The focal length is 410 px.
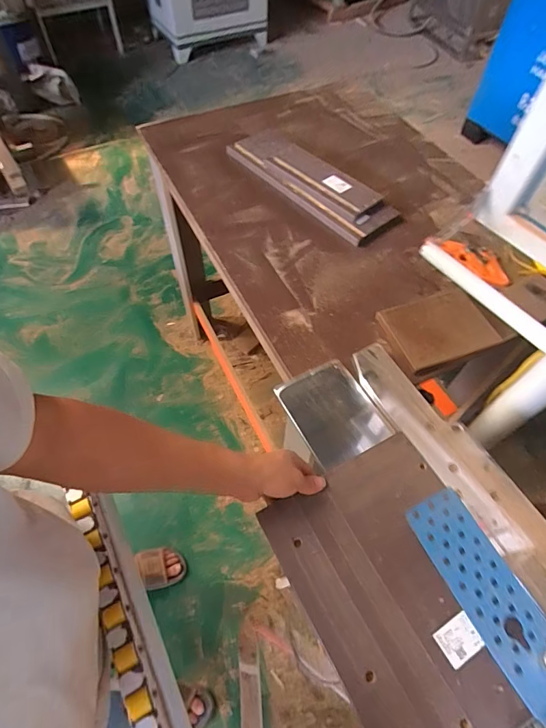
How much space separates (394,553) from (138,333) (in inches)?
58.65

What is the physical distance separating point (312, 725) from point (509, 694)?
0.890m

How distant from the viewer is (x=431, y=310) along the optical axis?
800mm

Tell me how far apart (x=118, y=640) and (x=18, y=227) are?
2.260 m

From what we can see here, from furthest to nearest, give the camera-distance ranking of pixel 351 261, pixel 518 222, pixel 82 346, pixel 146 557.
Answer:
pixel 82 346 → pixel 146 557 → pixel 351 261 → pixel 518 222

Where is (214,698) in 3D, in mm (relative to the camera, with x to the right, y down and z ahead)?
(-162, 924, 1135)

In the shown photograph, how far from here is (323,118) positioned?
119.2 centimetres

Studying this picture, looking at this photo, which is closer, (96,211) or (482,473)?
(482,473)

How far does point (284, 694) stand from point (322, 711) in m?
0.111

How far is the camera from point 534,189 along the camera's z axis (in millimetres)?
487

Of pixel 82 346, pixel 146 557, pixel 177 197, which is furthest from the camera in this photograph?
pixel 82 346

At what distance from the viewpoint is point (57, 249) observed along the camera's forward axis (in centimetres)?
203.8

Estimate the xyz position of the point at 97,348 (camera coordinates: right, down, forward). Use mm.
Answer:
(-756, -66, 1766)

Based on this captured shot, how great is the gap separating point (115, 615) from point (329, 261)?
0.729 meters

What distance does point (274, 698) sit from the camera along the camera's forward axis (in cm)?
115.3

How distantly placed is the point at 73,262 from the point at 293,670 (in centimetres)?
191.6

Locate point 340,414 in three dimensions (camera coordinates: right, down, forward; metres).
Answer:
(0.113, 0.085, 0.686)

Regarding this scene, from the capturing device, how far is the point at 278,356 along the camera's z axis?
76.0 cm

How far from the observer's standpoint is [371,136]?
44.99 inches

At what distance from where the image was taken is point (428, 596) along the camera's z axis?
0.520 m

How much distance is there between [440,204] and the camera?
3.285ft

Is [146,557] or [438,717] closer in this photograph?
[438,717]

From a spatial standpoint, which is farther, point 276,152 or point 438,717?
point 276,152
